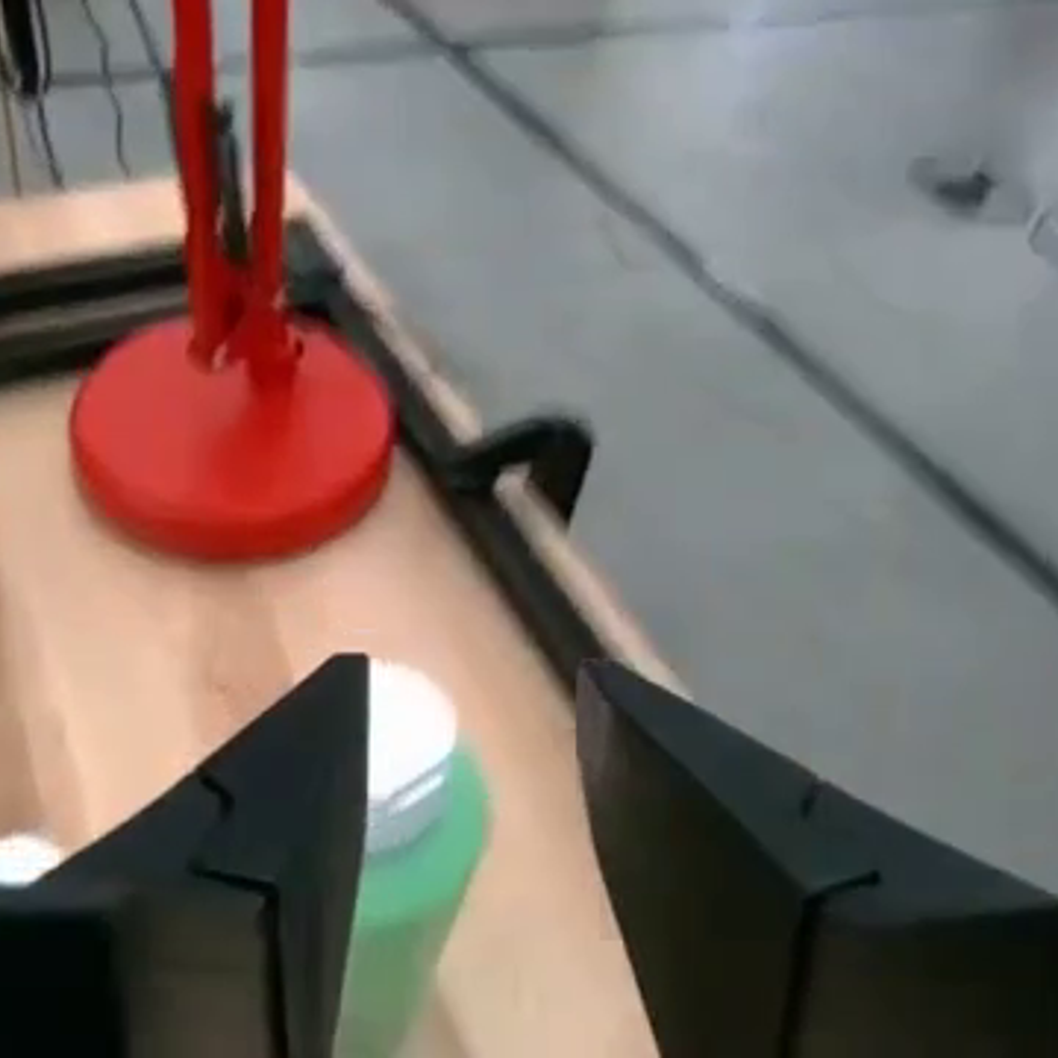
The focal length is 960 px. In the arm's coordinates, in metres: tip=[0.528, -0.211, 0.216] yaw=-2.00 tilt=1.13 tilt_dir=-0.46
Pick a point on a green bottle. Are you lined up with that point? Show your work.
Green bottle: at (404, 809)
Spot straight below the gripper: below the picture
Gap right in the picture: about -0.002 m
Gap up in the picture: about 0.023 m
Picture right, in the arm's axes = (cos(yaw), sin(yaw)) = (cos(-2.00), sin(-2.00)) = (-0.416, -0.909)
Picture up, in the arm's axes = (-sin(yaw), cos(yaw)) = (0.909, -0.416)
Move = gap right * picture right + gap up * picture up = -0.002 * (-0.416, -0.909) + 0.023 * (0.909, -0.416) = (0.022, -0.008) m
New position = tip + move = (0.528, -0.211) + (0.022, -0.008) = (0.550, -0.219) m
Distance to move = sqrt(0.022^2 + (-0.008)^2) = 0.023 m
Lined up (within 0.02 m)? 0.023 >= 0.02, so no
